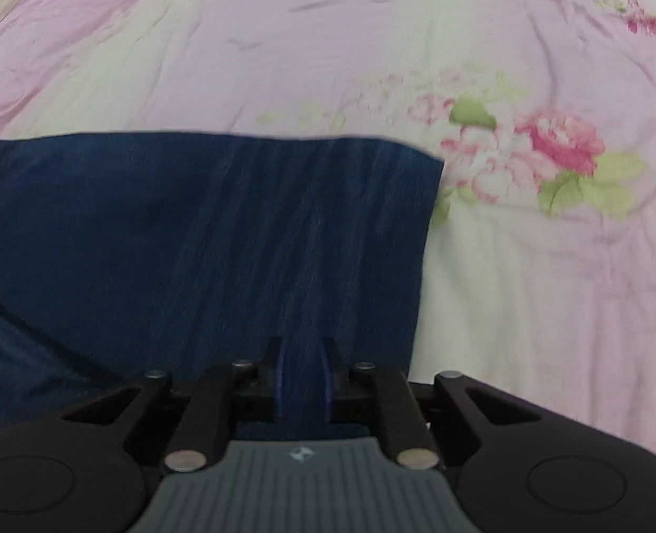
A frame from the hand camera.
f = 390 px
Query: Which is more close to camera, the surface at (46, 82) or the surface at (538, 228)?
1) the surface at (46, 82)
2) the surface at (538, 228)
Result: 2
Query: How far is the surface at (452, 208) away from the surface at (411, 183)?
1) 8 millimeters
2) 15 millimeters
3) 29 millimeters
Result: 3
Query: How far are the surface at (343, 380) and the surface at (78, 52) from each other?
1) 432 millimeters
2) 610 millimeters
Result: 2
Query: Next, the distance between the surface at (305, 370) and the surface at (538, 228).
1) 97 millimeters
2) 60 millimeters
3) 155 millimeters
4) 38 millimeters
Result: 3
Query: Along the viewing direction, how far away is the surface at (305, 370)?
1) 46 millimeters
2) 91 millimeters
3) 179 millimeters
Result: 3
